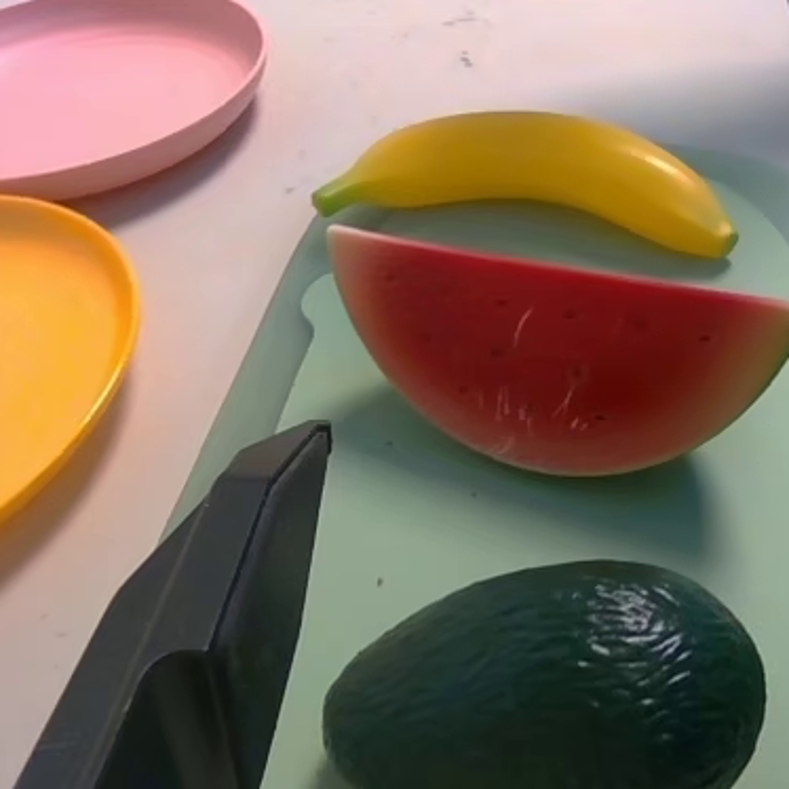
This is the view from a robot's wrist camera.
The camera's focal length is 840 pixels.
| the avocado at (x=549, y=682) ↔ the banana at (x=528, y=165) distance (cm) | 24.0 |
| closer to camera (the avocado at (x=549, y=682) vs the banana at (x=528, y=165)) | avocado |
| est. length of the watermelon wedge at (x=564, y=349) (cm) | 11.3 |
